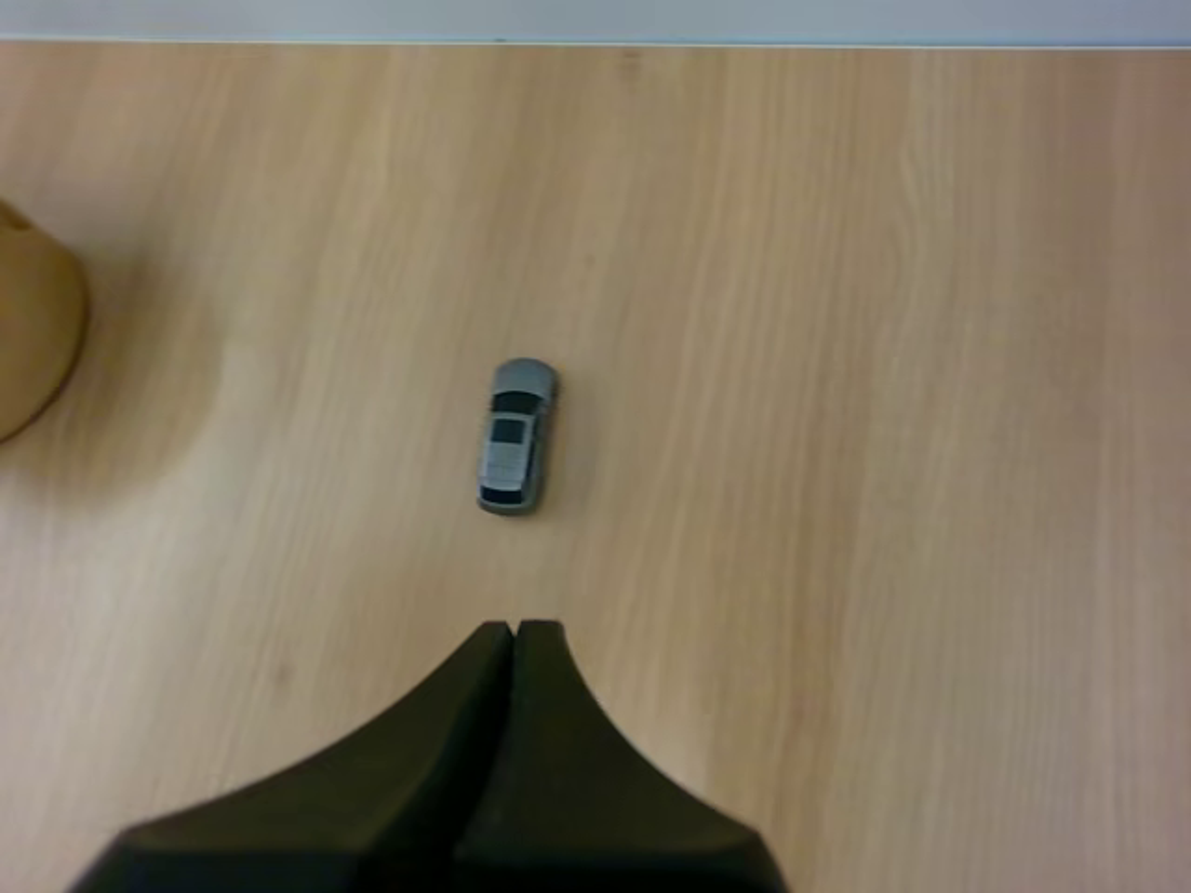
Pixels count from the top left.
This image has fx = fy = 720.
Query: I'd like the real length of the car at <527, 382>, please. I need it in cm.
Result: Maybe 6.7 cm.
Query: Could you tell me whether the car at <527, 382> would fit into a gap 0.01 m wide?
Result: No.
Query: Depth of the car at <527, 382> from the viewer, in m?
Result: Roughly 0.305 m from the viewpoint.
